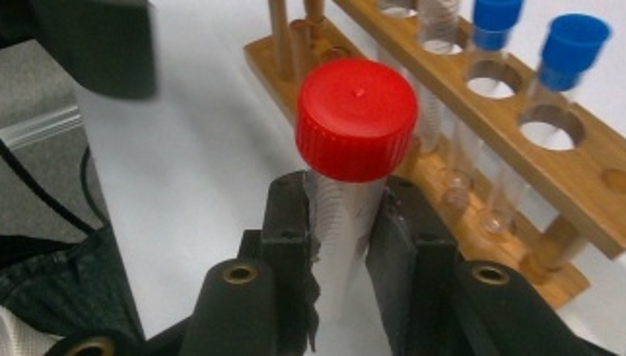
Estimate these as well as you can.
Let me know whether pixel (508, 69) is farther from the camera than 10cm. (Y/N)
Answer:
Y.
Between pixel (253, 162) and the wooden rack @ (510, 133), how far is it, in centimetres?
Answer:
15.0
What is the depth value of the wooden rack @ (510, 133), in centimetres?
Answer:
15.3
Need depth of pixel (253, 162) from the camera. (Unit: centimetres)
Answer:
25.8
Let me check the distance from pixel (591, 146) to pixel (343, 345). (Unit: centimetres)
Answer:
12.9
